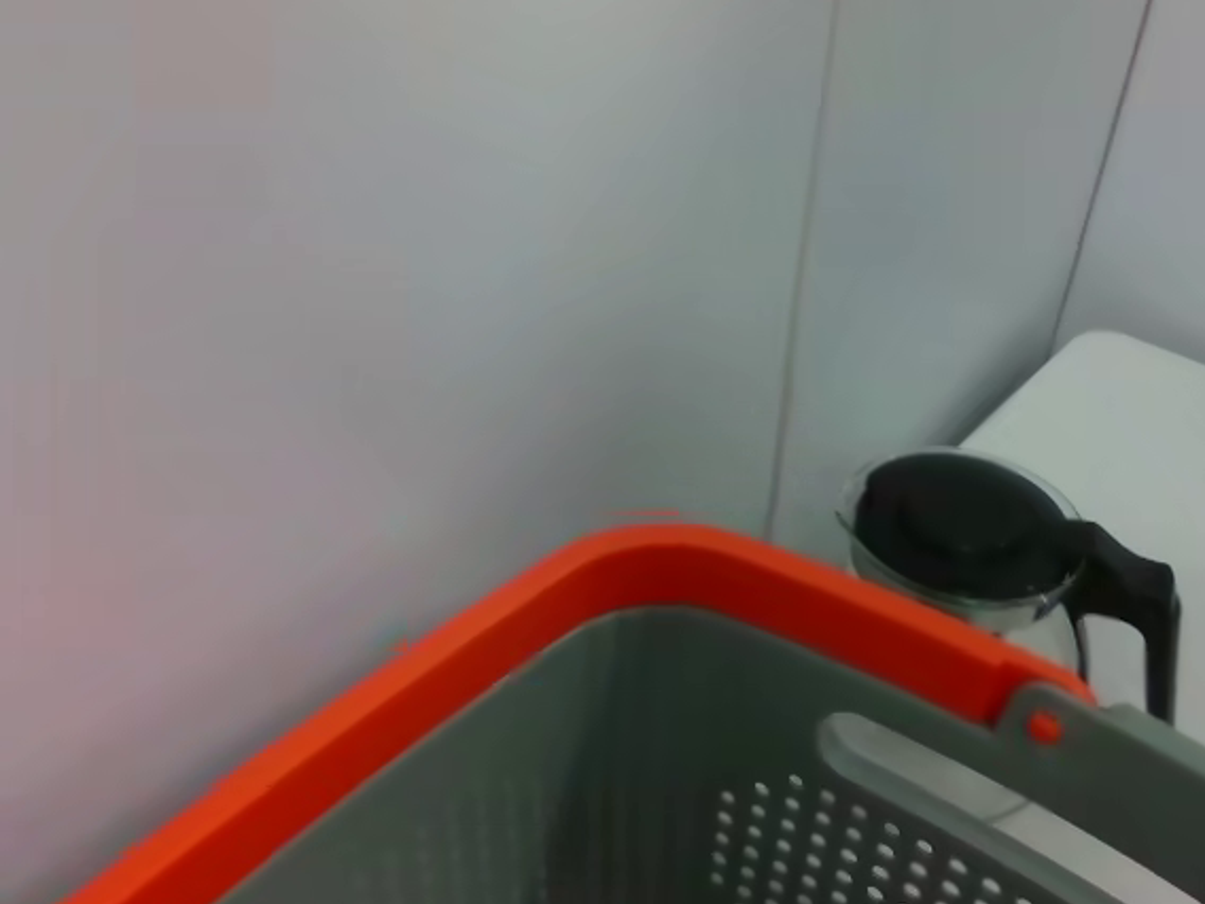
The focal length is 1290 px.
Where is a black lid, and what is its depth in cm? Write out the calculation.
Position in the image: (955, 523)
Opposite edges: (858, 504), (1056, 544)
Size in the image = √((1056 − 858)² + (544 − 504)²) = 202 px
True size ≈ 7.2 cm
Depth = focal length × true size / size in the image = 1290 × 7.2 / 202 = 46.0 cm
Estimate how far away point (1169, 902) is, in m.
0.477
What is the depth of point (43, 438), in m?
0.248
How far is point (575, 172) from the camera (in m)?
0.341
